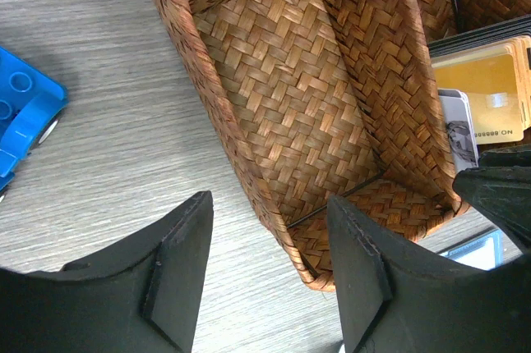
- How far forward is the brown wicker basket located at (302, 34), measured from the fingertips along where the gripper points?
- Around 119mm
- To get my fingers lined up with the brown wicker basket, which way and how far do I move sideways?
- 21mm right
